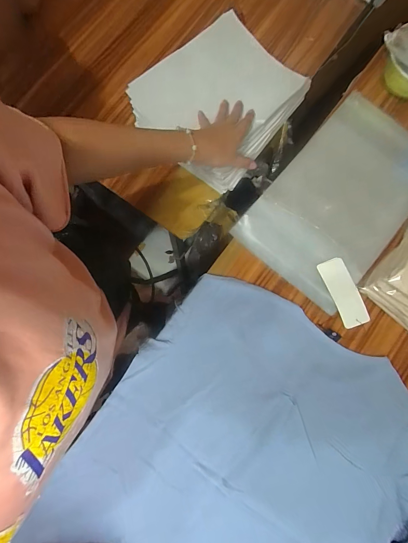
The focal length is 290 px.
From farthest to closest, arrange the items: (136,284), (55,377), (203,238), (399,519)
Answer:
1. (136,284)
2. (203,238)
3. (399,519)
4. (55,377)

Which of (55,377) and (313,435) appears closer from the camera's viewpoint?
(55,377)

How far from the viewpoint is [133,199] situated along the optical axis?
0.541m

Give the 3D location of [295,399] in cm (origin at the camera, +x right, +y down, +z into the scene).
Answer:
(14.8, 20.9, 47.3)

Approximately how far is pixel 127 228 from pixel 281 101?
3.007 feet

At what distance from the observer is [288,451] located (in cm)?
45.2

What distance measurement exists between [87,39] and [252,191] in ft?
1.494

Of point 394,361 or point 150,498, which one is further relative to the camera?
point 394,361

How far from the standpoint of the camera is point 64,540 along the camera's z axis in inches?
16.15

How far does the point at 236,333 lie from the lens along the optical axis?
48.1 cm

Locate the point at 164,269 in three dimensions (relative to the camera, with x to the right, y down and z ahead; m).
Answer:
(-0.182, -0.007, 1.334)

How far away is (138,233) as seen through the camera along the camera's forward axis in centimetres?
132.9

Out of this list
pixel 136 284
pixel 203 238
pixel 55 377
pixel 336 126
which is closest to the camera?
pixel 55 377

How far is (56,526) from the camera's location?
1.347 feet

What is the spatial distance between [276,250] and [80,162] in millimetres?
342

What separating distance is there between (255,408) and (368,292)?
0.270 meters

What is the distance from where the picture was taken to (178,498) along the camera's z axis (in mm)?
432

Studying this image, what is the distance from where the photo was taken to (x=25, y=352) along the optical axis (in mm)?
163

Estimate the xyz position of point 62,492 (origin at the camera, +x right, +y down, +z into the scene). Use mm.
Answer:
(-212, 331, 421)

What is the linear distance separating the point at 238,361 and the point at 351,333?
7.99 inches

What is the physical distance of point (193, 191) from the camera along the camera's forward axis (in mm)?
544

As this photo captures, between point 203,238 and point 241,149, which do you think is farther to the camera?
point 203,238

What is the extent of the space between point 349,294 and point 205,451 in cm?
35.5
